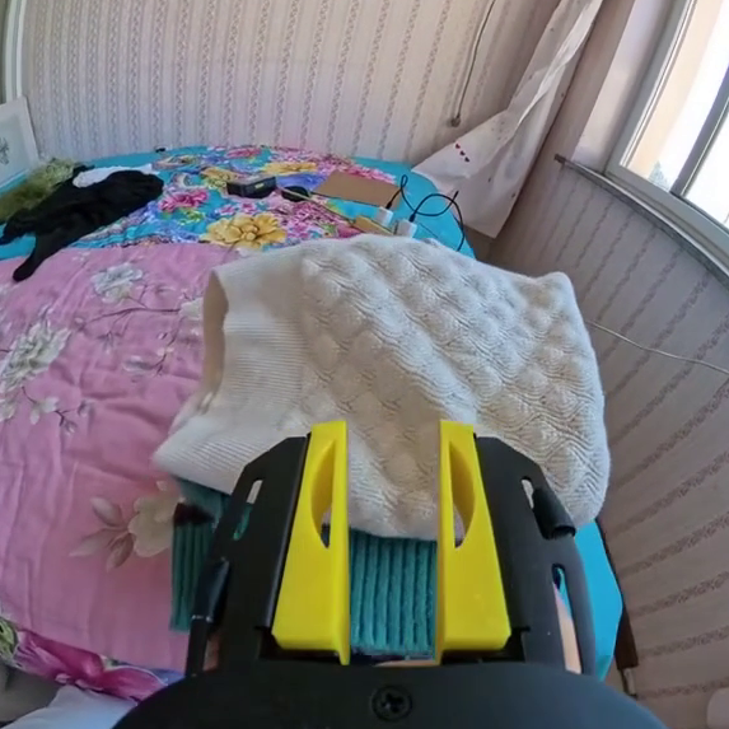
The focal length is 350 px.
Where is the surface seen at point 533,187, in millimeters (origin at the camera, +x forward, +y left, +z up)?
(1446, -757, 846)

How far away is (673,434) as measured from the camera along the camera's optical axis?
0.73m

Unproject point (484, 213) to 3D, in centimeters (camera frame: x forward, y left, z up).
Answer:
(159.9, -56.0, 74.8)

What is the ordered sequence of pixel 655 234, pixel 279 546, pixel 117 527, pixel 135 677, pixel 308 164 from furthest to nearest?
pixel 308 164, pixel 655 234, pixel 117 527, pixel 135 677, pixel 279 546

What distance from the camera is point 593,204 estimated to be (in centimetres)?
110.6

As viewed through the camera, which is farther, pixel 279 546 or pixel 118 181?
pixel 118 181

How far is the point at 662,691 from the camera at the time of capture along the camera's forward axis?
1.586 ft

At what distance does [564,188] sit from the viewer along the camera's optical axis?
1262mm

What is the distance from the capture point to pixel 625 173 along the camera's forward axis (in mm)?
1105

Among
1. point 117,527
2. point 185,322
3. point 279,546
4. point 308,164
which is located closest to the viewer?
point 279,546

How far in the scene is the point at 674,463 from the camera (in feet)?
2.33

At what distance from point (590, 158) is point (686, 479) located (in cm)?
129.9

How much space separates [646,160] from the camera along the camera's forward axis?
1.11m

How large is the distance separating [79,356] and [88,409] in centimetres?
13.3

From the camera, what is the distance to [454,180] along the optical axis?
151.0 cm

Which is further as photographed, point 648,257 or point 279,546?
point 648,257

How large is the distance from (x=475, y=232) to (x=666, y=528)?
59.72 inches

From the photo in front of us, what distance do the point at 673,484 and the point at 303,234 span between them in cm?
121.1

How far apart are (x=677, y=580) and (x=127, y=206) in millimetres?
1889

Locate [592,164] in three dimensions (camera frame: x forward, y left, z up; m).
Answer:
(1.215, -0.936, 0.895)

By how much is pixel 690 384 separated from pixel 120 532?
1.23 metres

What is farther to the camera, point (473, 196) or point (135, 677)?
point (473, 196)

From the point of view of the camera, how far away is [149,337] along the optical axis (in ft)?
1.81
